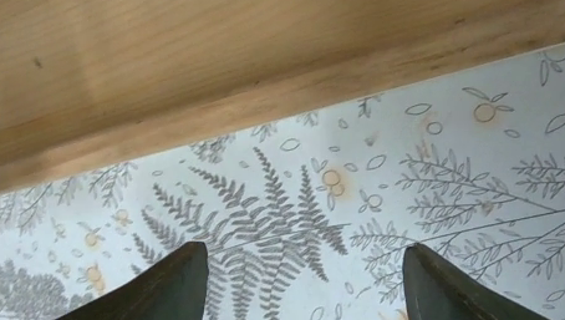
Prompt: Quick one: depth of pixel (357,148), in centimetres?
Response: 25.7 cm

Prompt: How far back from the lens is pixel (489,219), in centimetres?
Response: 23.5 cm

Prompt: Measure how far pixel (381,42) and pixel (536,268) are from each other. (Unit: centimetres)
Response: 12.1 cm

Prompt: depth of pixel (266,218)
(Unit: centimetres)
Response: 28.6 cm

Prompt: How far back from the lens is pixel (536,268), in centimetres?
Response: 23.0 cm

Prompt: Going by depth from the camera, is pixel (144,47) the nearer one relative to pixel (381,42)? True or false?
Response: False

